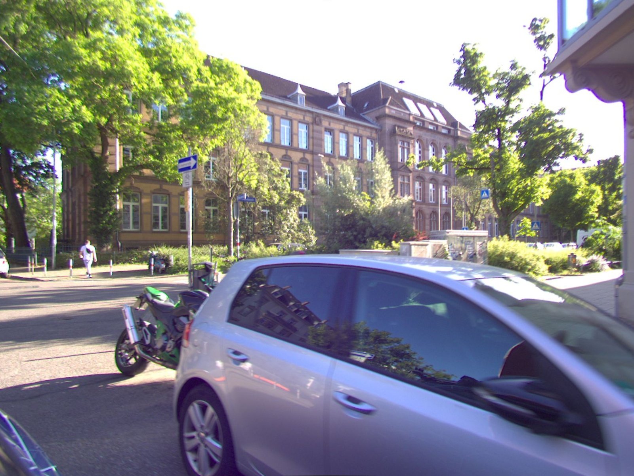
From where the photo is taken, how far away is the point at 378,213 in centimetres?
1035

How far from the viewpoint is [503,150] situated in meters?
23.1

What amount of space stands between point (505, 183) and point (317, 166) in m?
23.9

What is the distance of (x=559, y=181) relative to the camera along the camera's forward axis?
29.8 meters

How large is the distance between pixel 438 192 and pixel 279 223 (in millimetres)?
29580

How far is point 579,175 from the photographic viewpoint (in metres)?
28.4

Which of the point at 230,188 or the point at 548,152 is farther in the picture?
the point at 230,188

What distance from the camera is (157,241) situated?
32.7 meters

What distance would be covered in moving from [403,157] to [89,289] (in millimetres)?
42046

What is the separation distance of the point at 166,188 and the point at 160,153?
30.0ft

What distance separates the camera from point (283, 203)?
113ft

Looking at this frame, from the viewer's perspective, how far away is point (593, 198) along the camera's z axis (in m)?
28.3

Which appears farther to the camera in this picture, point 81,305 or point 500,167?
point 500,167

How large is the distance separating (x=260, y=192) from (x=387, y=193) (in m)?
21.5

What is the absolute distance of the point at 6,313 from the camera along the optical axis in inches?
347

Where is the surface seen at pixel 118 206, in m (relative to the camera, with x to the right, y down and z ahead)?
(-15.24, -2.32, 30.91)

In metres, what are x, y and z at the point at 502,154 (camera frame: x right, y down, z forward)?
(10.45, -4.58, 21.89)

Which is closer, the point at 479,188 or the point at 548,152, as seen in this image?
the point at 548,152

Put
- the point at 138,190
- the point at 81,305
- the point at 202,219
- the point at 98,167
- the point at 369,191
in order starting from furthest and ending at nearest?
the point at 202,219, the point at 138,190, the point at 98,167, the point at 369,191, the point at 81,305

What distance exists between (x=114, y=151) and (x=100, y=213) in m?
6.76

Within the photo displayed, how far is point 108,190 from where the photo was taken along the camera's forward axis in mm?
25545

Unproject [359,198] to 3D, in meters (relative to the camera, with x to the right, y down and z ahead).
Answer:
(1.14, -1.03, 10.51)

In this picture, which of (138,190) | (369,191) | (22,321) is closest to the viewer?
(22,321)
